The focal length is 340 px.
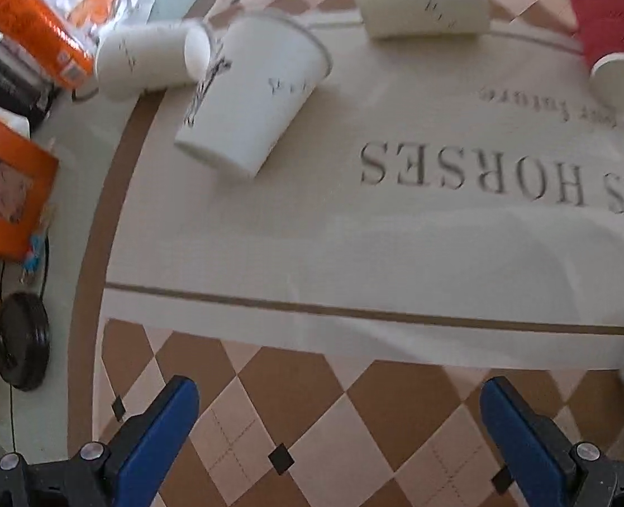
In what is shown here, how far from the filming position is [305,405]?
165 mm

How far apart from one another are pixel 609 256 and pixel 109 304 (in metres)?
0.327

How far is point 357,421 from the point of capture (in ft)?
0.513

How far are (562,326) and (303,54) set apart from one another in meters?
0.205

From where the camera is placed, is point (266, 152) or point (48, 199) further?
point (48, 199)

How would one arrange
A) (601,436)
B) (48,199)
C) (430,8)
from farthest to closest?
(48,199), (430,8), (601,436)

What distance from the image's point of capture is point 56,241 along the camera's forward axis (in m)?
0.249

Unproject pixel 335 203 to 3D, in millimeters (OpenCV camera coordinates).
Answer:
(13, -28, 192)

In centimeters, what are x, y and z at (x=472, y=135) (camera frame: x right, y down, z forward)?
(9.6, -7.4, 18.5)

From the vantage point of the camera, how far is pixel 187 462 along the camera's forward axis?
0.169 m

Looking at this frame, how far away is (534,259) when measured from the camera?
0.515ft

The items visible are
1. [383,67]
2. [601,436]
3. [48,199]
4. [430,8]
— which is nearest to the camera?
[601,436]

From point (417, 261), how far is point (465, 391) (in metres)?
0.072

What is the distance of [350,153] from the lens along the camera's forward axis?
0.199 m

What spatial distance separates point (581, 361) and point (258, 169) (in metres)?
0.212

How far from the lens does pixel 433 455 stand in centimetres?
14.2

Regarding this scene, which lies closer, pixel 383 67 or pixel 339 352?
pixel 339 352

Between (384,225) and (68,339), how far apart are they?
249mm

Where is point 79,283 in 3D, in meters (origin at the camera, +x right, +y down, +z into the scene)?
(-0.185, 0.020, 0.226)

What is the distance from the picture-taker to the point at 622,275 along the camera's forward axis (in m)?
0.139

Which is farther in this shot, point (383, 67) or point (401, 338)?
point (383, 67)

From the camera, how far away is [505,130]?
7.12 inches

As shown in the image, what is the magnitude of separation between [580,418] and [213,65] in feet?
0.920
